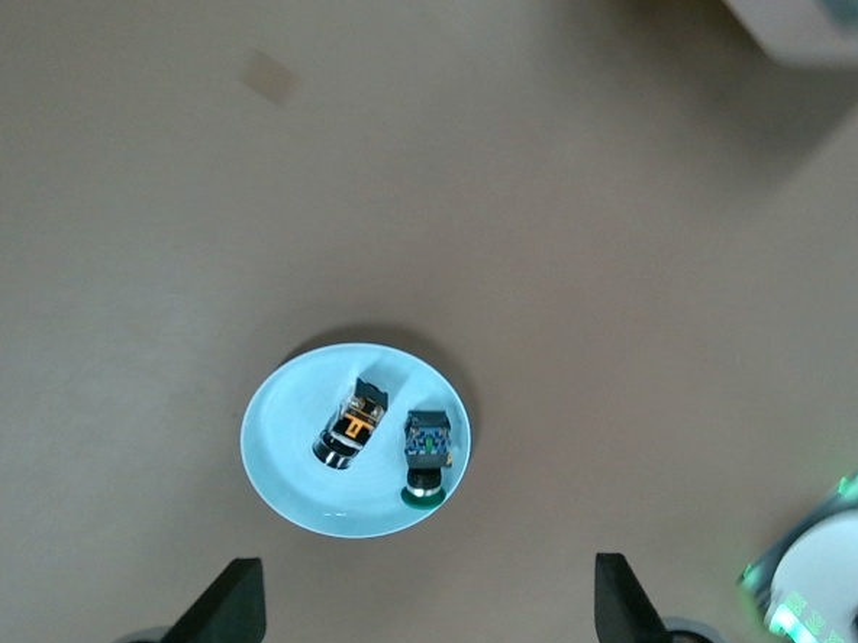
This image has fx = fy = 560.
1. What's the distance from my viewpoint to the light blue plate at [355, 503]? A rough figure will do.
It's roughly 50 cm from the lens.
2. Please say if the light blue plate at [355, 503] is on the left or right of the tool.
Pretty sure it's left.
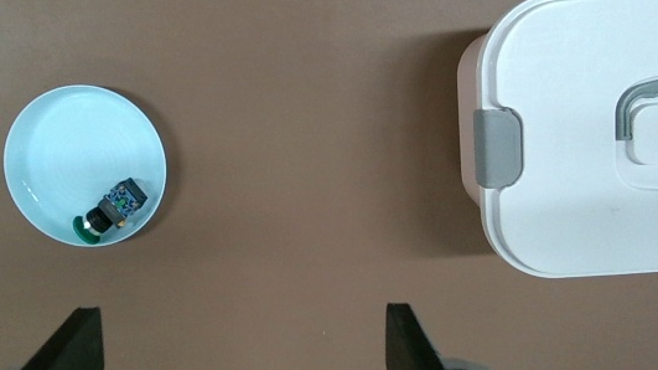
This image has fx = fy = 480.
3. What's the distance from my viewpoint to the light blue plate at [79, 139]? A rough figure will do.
It's roughly 55 cm from the lens.
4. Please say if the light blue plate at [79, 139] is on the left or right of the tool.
Pretty sure it's left.
